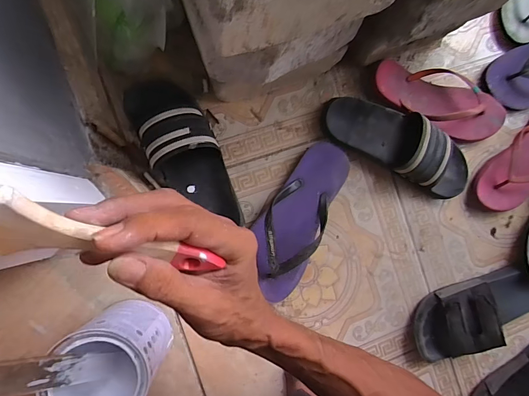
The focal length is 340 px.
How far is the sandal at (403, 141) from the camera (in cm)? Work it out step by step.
Endpoints: (325, 102), (467, 181)
Actual size ≈ 26.4 cm
Size in the image = sqrt((467 - 325)^2 + (181 - 102)^2) = 162 px
Distance from the camera = focal length * actual size / size in the image = 340 * 26.4 / 162 = 55.4 cm
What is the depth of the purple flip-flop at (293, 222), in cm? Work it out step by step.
Endpoints: (337, 146), (261, 288)
Actual size ≈ 25.3 cm
Size in the image = sqrt((337 - 261)^2 + (288 - 146)^2) = 161 px
Distance from the camera = focal length * actual size / size in the image = 340 * 25.3 / 161 = 53.4 cm
